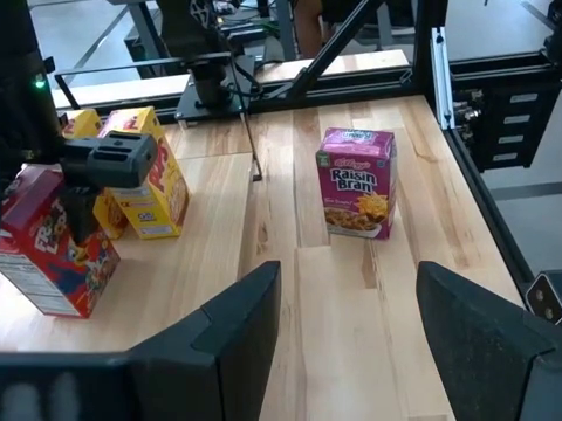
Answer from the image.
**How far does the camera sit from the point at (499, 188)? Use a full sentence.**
The estimated depth of the point at (499, 188) from the camera is 1707 millimetres.

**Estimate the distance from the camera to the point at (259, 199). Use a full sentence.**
As far as I can tell, the point at (259, 199) is 527 millimetres from the camera.

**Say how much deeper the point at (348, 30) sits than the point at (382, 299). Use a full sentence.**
The point at (348, 30) sits deeper in the scene than the point at (382, 299), by 208 millimetres.

